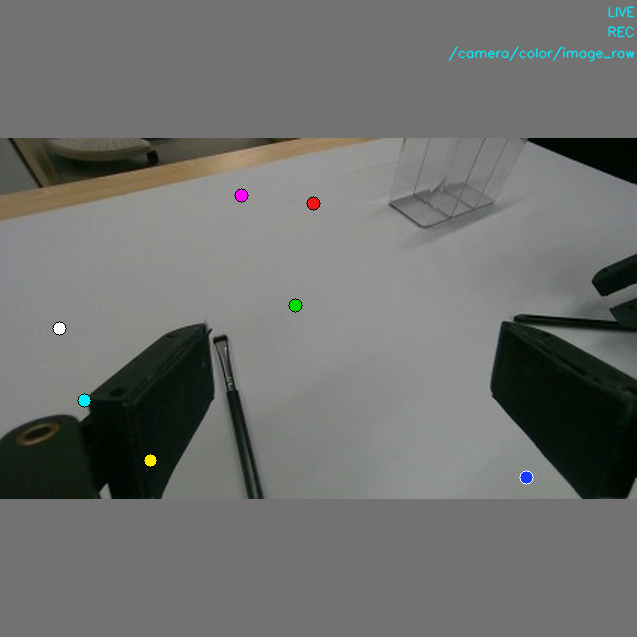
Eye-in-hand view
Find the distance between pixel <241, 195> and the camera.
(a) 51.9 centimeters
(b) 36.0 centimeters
b

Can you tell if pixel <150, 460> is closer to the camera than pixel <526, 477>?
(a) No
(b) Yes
b

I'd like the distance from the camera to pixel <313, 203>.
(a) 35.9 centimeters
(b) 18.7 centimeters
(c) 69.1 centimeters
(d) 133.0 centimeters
a

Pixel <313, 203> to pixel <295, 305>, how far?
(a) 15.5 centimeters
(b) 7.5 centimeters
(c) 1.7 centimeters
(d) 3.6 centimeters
a

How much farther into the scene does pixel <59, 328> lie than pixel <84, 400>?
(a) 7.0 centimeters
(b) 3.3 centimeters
b

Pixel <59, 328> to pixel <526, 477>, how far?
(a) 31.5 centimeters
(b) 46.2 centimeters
a

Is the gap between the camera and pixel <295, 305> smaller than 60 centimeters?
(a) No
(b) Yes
b

